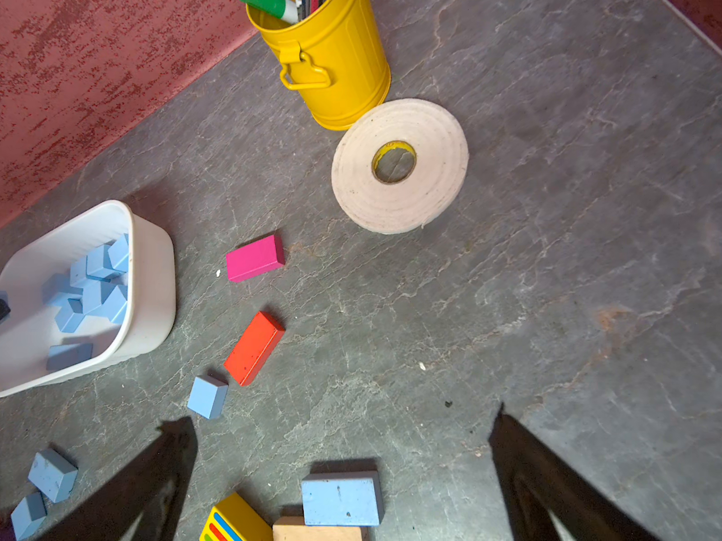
Operator: If every pixel's y is replaced by the image height minus y, which side of the blue brick at column 340, row 497 does the blue cube at column 52, row 472 land on, right or left?
Robot: Left.
Operator: Which horizontal direction in the camera image points from the blue brick at column 340, row 497 toward the blue cube at column 52, row 472: right or left?
Robot: Left.
Operator: Someone says the blue brick at column 340, row 497 is farther from the camera than the blue cube at column 52, row 472. Are they right?
Robot: No.
Operator: Using a camera frame where z increases straight out from the lens, is the z value of the blue brick at column 340, row 497 larger than that of the blue cube at column 52, row 472?
Robot: No.
